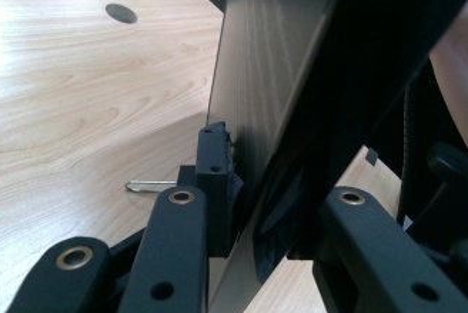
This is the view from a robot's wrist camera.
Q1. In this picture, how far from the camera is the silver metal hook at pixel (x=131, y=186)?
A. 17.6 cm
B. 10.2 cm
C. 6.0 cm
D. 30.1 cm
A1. D

